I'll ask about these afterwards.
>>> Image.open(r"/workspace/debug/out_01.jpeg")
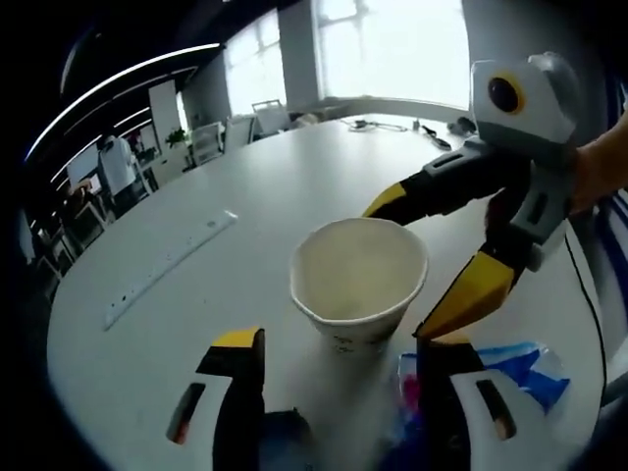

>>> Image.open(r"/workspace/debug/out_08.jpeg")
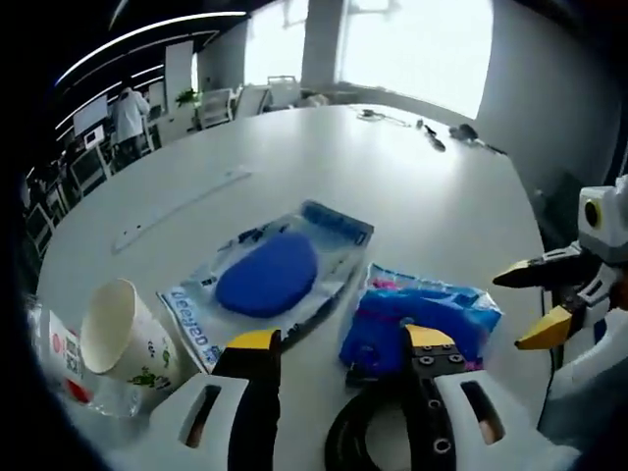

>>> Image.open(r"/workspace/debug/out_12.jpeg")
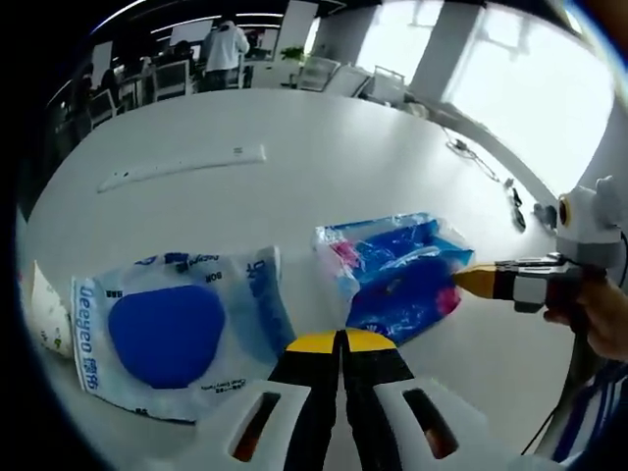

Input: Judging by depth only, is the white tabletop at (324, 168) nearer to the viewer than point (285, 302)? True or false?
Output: False
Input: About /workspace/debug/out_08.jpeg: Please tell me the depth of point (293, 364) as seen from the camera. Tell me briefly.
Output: About 140 mm.
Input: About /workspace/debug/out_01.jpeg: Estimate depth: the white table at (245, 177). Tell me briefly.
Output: Somewhere near 460 mm.
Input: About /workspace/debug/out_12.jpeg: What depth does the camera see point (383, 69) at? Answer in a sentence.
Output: It's about 1407 mm away.
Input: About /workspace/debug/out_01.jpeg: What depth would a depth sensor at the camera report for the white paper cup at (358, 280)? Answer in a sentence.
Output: I'd estimate 128 mm.
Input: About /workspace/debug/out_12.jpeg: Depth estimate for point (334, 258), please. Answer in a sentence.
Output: It's about 146 mm away.
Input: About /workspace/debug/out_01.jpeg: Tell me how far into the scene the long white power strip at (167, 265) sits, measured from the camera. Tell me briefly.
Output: Maybe 231 mm.
